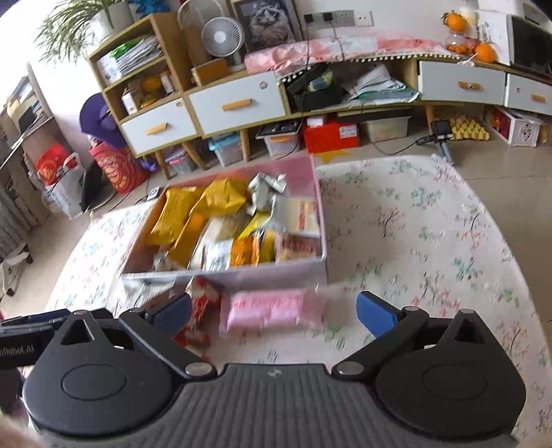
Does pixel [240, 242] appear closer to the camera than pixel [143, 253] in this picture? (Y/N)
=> Y
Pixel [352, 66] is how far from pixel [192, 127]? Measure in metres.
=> 0.716 meters
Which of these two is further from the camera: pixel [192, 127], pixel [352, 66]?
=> pixel [192, 127]
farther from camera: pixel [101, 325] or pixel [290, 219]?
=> pixel [290, 219]
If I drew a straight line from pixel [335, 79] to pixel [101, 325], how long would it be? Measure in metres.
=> 1.020 meters
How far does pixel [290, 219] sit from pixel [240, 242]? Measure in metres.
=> 0.060 meters
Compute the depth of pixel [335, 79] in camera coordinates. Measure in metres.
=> 0.825 meters
